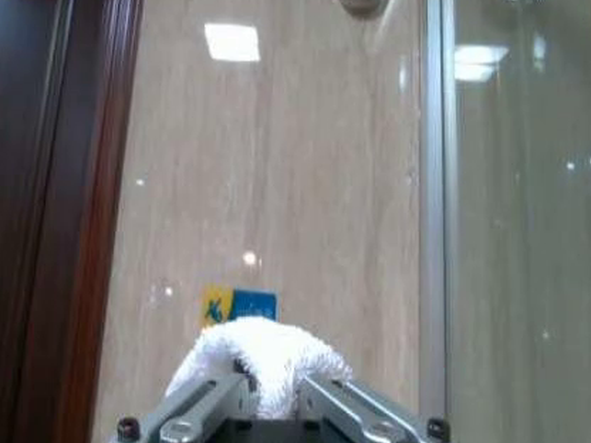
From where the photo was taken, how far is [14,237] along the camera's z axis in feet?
2.662

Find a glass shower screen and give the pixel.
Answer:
(551, 225)

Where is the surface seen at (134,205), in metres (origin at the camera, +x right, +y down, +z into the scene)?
(-0.265, -0.021, 0.736)

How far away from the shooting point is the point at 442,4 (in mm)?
799

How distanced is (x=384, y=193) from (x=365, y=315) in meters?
0.151

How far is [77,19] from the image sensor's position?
0.899m

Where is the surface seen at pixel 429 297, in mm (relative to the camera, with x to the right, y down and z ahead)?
(198, 84, 715)

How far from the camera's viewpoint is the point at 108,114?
745mm

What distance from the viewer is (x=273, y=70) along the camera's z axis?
2.594 feet

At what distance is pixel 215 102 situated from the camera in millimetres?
775

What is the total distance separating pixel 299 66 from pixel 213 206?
233mm

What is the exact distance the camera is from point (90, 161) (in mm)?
729

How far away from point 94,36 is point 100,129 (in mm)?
237

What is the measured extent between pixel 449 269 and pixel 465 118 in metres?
0.182

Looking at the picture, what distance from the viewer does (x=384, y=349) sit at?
2.341 ft

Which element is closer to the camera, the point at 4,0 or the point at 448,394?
the point at 448,394
